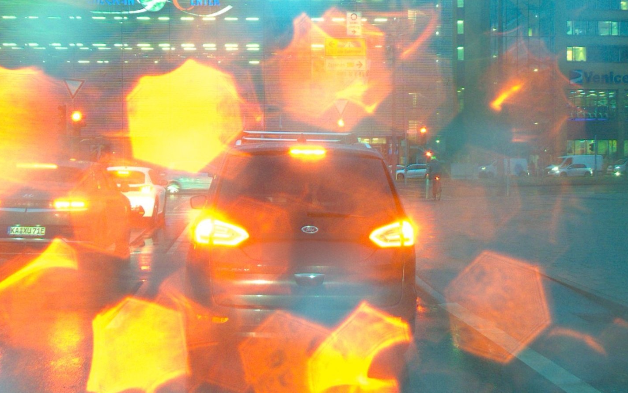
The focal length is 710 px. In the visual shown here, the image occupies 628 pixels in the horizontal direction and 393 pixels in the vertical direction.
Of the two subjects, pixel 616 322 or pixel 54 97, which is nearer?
pixel 616 322

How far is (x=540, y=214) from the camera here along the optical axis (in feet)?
61.9

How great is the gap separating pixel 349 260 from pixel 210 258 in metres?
0.99

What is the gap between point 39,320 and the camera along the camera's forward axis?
32.6 feet

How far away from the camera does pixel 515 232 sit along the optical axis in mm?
14826

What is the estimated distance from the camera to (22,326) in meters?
9.89

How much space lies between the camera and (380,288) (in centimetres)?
511

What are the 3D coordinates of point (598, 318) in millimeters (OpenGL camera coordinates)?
(3047, -1247, -7758)

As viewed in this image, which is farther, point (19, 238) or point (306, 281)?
point (19, 238)

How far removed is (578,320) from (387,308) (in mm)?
3369

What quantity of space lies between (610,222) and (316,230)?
1262 centimetres

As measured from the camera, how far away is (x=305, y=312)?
5037mm

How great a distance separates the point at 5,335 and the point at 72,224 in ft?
5.48

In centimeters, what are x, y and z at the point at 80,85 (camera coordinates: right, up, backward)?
(-850, 386, -2564)

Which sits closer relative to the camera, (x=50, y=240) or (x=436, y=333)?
(x=436, y=333)

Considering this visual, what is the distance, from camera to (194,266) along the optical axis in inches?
199

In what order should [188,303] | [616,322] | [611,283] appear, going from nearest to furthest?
[188,303] → [616,322] → [611,283]

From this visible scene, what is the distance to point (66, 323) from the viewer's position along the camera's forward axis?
9971 mm

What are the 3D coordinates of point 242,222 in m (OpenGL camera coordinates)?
(-0.51, -0.17, -5.07)

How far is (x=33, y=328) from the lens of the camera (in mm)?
9914

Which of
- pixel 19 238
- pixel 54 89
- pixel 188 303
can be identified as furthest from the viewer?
pixel 54 89

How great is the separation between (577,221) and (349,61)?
13272 millimetres

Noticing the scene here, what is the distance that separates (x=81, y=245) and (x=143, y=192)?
8031 millimetres
